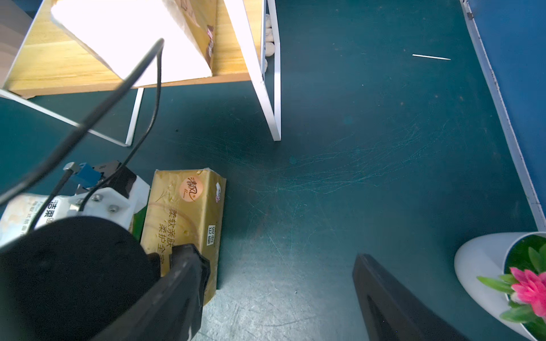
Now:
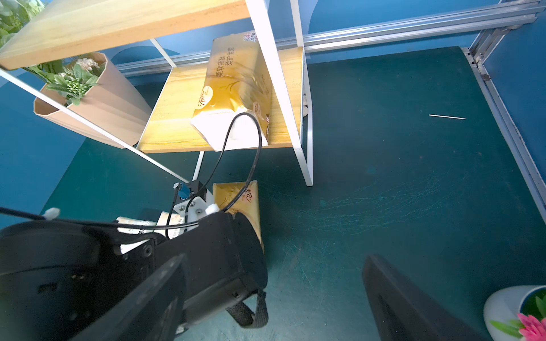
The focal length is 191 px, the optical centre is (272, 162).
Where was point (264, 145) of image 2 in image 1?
[207, 75]
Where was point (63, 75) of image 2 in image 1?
out of view
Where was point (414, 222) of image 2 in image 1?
[391, 176]
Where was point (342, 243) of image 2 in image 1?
[315, 203]
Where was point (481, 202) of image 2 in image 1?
[459, 150]
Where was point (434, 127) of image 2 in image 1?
[417, 68]
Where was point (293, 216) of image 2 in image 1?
[258, 177]
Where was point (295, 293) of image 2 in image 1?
[262, 263]
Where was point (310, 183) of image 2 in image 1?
[278, 138]
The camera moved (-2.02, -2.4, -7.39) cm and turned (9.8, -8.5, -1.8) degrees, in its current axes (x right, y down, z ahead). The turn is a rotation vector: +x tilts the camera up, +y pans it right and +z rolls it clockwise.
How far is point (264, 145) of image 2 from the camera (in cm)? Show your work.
In image 1: (207, 75)
Lens distortion: small, but non-square pixels can throw off triangulation
Depth ≈ 27.3 cm
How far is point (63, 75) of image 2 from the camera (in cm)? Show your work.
In image 1: out of view, so can't triangulate
Depth ≈ 42.0 cm
